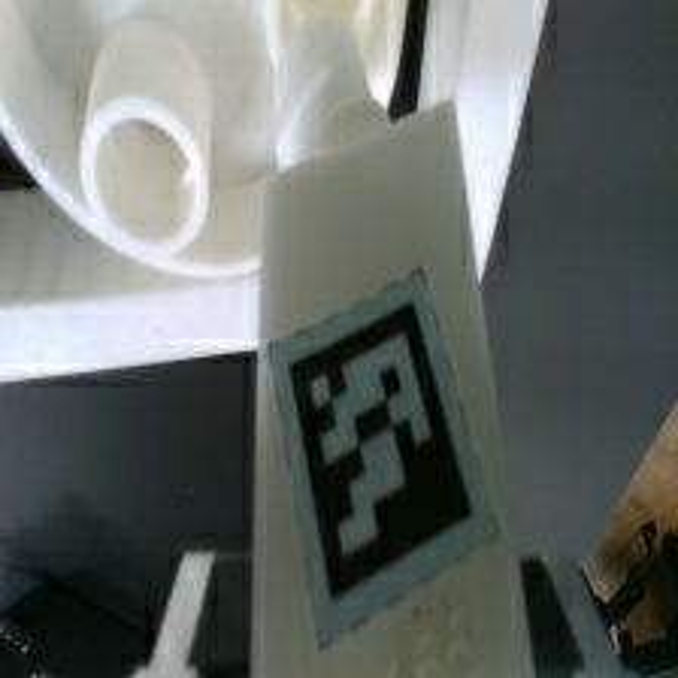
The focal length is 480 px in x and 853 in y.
Input: Find the difference in distance from the camera, point x=219, y=283 versus point x=461, y=104.
Output: 0.021 m.
Input: Tell me how far it is between the seat at x=167, y=167 and point x=122, y=422.
Output: 0.108 m.
Input: which is nearer, the seat at x=167, y=167 or point x=522, y=31
Output: Point x=522, y=31.
Input: Point x=213, y=525 is how far from the camera?
Output: 0.281 m.
Input: Distance of point x=122, y=422 from the lens?
Output: 0.225 m.
Input: point x=398, y=116 or point x=16, y=564 nearer to camera
Output: Point x=398, y=116.
